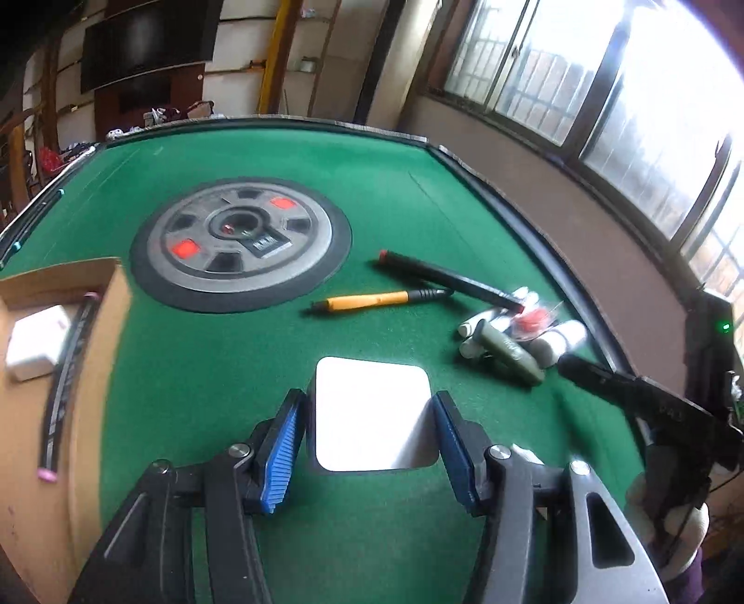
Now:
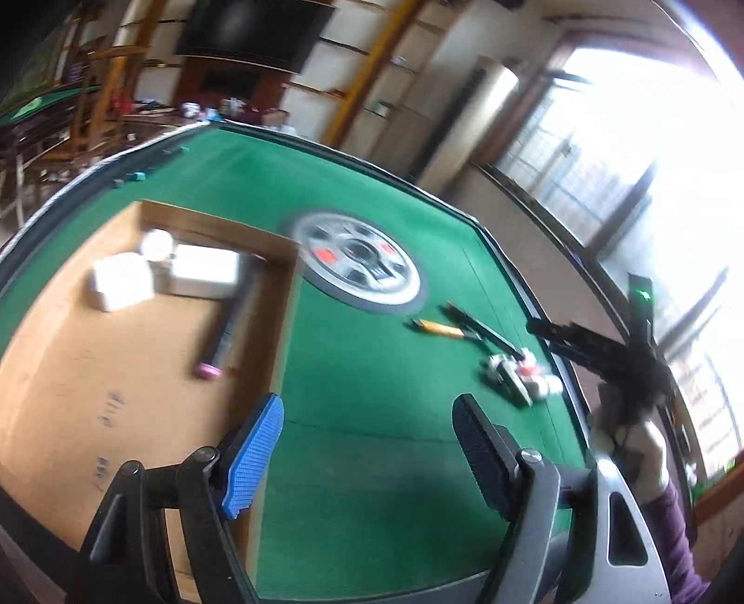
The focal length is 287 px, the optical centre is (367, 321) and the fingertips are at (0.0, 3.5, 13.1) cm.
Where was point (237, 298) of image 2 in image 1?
[59, 365]
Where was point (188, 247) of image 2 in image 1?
[23, 321]
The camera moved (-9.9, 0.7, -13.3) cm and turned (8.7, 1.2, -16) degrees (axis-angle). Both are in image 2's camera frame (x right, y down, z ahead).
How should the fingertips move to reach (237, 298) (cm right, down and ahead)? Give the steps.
Same point in image 1: (59, 365)
Lens distortion: too large to triangulate
Depth ≈ 23.4 cm
Right of the camera ≈ -11.5 cm
Down from the camera ≈ -2.1 cm
From the fingertips = (right, down, depth) - fingertips = (-11.5, -2.1, 23.4) - (0.0, 3.5, 13.1) = (-11.5, -5.6, 10.3) cm
Would the fingertips close on that exact spot? no
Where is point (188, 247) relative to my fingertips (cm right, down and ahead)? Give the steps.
Same point in image 1: (23, 321)
Lens distortion: too large to triangulate
Depth ≈ 22.4 cm
Right of the camera ≈ -16.7 cm
Down from the camera ≈ -6.9 cm
From the fingertips = (right, down, depth) - fingertips = (-16.7, -6.9, 22.4) - (0.0, 3.5, 13.1) = (-16.7, -10.4, 9.3) cm
Would the fingertips close on that exact spot? no
